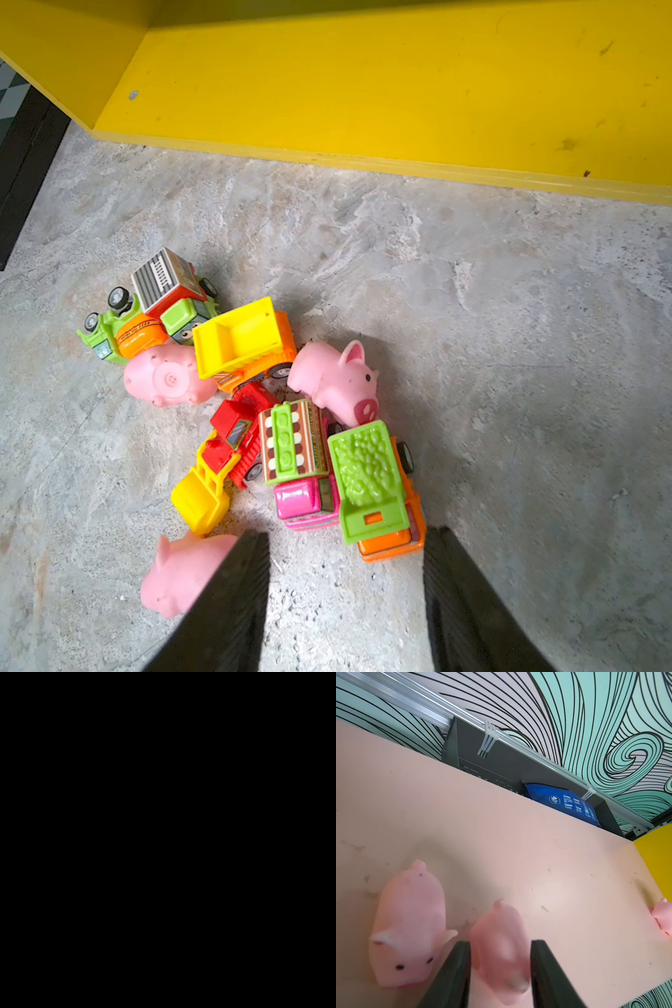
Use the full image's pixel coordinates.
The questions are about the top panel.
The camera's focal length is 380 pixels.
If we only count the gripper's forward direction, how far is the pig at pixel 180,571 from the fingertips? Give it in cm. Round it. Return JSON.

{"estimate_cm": 4}

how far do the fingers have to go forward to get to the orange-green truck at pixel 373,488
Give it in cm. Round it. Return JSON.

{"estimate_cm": 4}

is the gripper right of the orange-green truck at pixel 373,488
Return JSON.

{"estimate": false}

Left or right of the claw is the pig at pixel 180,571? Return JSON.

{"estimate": "left"}

